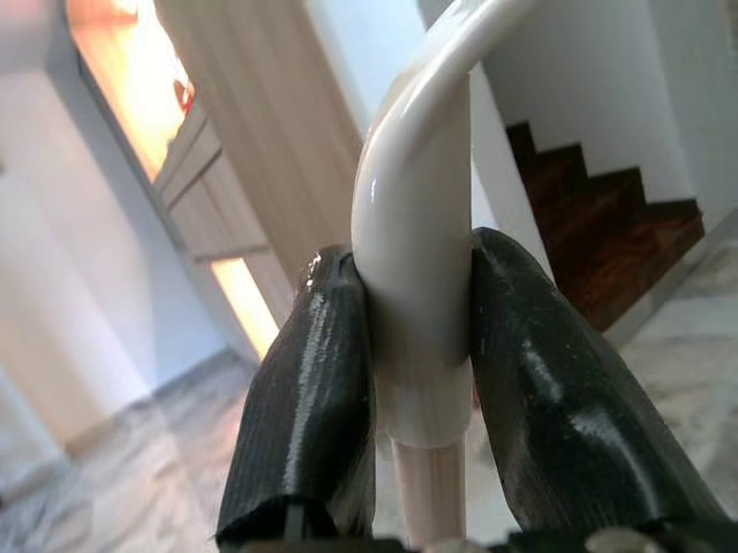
<question>Please estimate how far the spot at pixel 442,103 lies from the spot at pixel 468,311. Measure in cm. No need to be exact.</question>
<answer>4</answer>
<question>Is the spot at pixel 418,317 less than 3.5cm away from where the picture was taken? (yes/no)</question>
<answer>no</answer>
<question>How far does the camera sit from the spot at pixel 412,281? Measure in cm. No need to be exact.</question>
<answer>8</answer>
